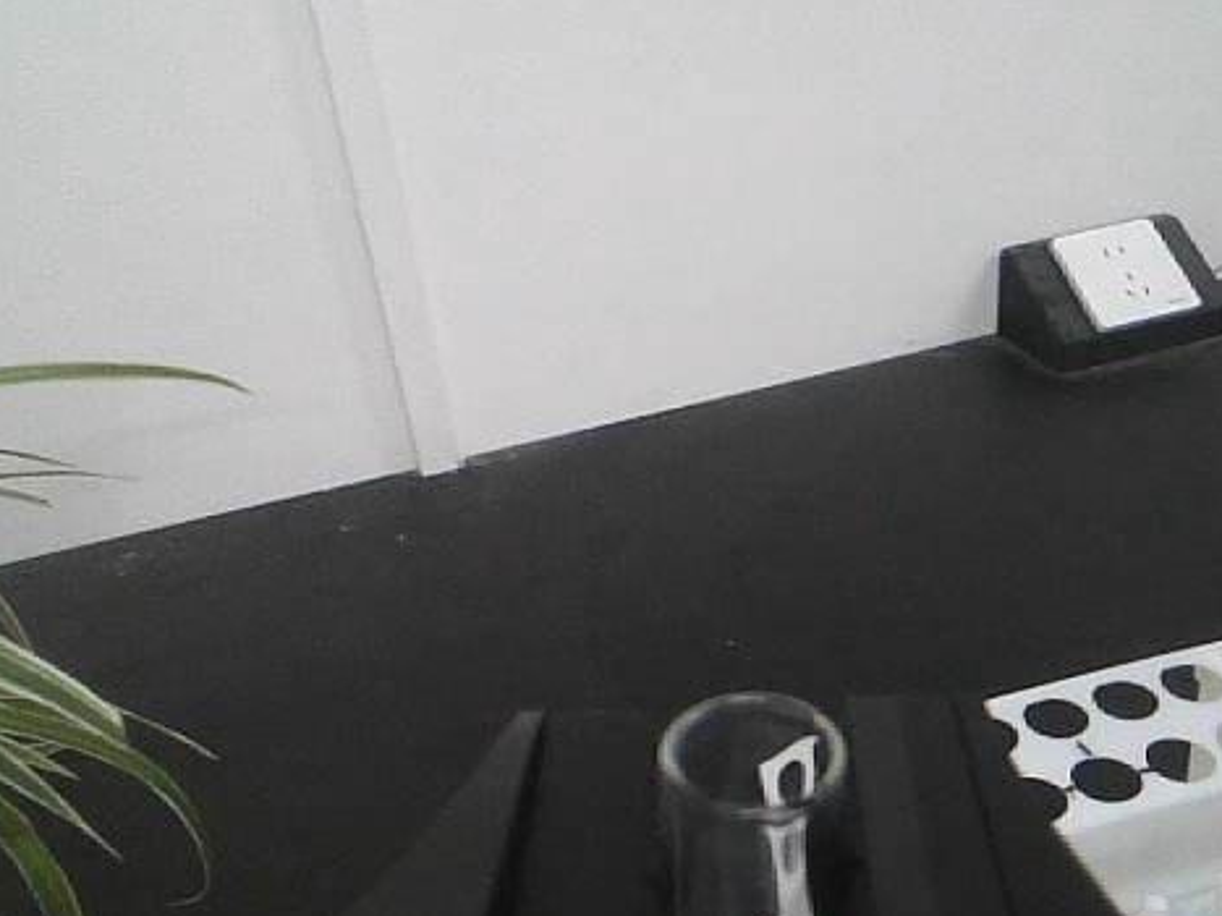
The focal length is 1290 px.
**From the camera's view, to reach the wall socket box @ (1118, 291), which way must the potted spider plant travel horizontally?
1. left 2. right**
2

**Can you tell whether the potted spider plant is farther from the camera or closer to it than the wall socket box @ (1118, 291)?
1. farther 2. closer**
2

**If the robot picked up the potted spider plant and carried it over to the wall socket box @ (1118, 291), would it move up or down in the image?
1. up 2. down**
1

